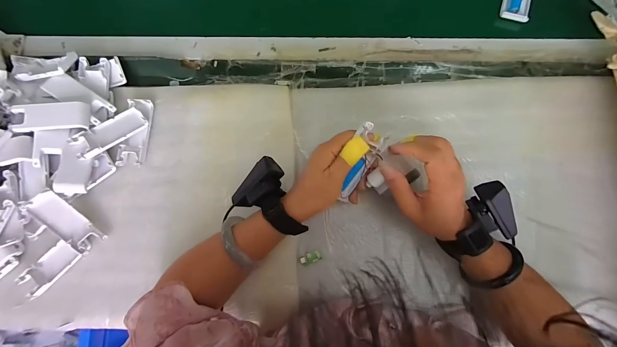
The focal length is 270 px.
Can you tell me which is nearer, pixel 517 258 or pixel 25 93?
pixel 517 258

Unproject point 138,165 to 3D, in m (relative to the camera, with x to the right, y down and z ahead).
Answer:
(-0.253, -0.012, 0.400)

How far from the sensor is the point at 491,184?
32.2 centimetres

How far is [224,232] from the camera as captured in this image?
12.61 inches

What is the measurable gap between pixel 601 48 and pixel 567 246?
288mm

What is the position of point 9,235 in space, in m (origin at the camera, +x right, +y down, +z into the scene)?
(-0.417, 0.086, 0.376)

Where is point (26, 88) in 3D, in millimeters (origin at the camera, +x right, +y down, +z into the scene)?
(-442, -134, 422)

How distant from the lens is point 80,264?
0.386m

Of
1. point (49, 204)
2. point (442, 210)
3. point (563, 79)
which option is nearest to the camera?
point (442, 210)

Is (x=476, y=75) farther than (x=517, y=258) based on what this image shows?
Yes

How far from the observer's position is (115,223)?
0.392 metres

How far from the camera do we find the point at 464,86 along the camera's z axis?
0.403 m

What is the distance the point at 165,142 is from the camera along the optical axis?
16.09 inches

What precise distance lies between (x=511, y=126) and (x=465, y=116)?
0.068 meters

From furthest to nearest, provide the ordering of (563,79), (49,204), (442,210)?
(563,79) → (49,204) → (442,210)

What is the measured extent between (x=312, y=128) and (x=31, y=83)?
451 millimetres

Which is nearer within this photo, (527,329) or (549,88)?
(527,329)

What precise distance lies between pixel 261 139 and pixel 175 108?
14.2 centimetres

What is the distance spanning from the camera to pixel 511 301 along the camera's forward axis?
32.1cm

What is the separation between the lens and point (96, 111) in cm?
41.5

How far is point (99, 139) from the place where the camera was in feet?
1.298

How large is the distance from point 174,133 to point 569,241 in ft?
1.875

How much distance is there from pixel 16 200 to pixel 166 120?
226 millimetres
